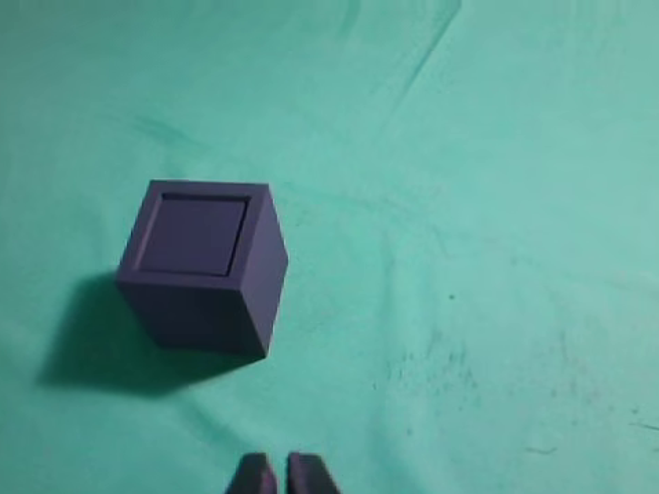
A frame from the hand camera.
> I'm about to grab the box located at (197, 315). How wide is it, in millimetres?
roughly 113 mm
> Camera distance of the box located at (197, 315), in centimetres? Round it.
About 42 cm.
